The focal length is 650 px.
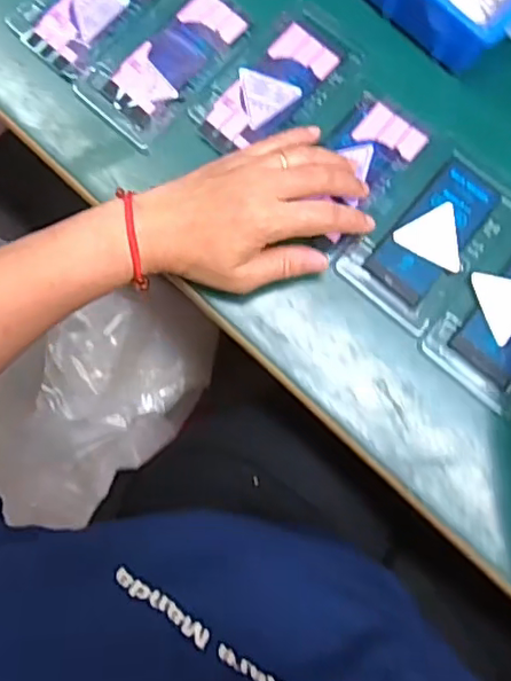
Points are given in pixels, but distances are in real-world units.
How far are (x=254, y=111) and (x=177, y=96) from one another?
0.189 feet

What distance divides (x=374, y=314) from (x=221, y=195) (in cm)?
13.3

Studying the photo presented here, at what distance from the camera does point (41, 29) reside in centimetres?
44.8

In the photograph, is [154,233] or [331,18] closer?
[154,233]

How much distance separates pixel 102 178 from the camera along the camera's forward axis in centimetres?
44.5

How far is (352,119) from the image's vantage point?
44.6cm

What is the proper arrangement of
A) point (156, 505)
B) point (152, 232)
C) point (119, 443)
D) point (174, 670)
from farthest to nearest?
point (119, 443), point (156, 505), point (152, 232), point (174, 670)

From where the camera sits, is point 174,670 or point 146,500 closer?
point 174,670

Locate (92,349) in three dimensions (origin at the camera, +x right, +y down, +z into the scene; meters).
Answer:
(-0.165, 0.005, 0.668)

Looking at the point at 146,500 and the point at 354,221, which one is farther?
the point at 146,500

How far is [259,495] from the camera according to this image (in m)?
0.55

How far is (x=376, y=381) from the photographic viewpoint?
445 millimetres

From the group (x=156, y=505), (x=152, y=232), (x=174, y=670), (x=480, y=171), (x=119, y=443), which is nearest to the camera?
(x=174, y=670)

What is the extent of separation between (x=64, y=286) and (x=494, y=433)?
11.28 inches

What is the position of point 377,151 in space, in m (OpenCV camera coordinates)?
(0.086, -0.133, 0.444)

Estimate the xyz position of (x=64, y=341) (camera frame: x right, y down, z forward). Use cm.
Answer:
(-19.7, -0.3, 68.2)

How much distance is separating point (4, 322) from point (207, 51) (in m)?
0.24

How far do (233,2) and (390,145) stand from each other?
0.515 feet

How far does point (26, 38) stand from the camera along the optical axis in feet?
1.47

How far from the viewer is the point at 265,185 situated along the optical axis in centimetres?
39.0

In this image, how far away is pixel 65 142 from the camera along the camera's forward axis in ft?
1.46

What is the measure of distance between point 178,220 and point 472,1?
0.26 meters

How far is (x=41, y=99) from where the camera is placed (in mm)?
447
